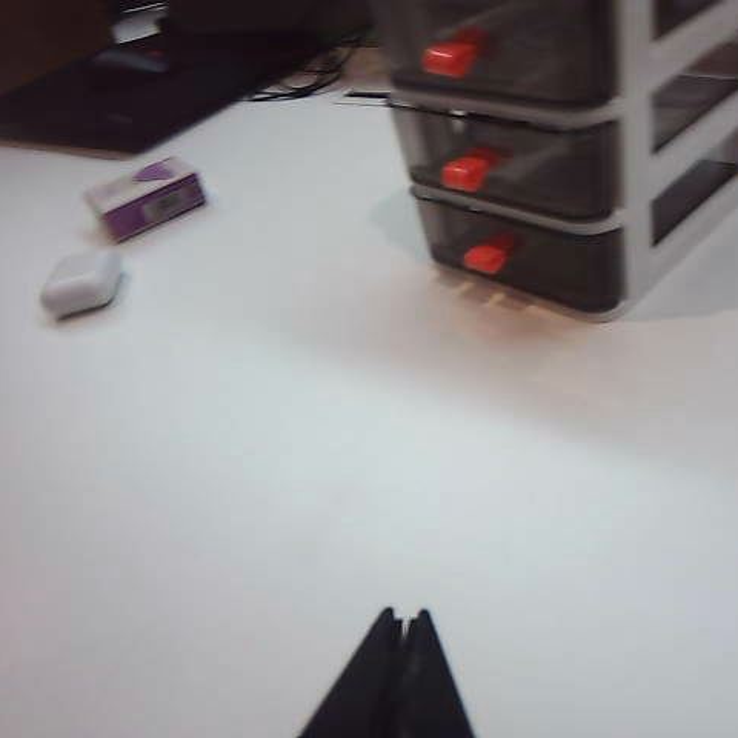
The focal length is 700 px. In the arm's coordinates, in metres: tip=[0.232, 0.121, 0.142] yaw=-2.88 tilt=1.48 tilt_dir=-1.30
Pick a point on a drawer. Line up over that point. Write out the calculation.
Drawer: pixel (561, 268)
Where the gripper would land: below the image
Offset right in the image: about 0.034 m
Offset up in the image: about 0.237 m
Image right, in the arm's axes = (cos(yaw), sin(yaw)) = (cos(-2.88), sin(-2.88)) = (-0.966, -0.259)
Image up, in the arm's axes = (-sin(yaw), cos(yaw)) = (0.259, -0.966)
Move = offset right * image right + offset up * image up = 0.034 * (-0.966, -0.259) + 0.237 * (0.259, -0.966) = (0.029, -0.238) m
New position = tip + move = (0.232, 0.121) + (0.029, -0.238) = (0.261, -0.117) m
Length of the move = sqrt(0.029^2 + (-0.238)^2) = 0.240 m
Already lined up (within 0.02 m)? 0.240 >= 0.02, so no
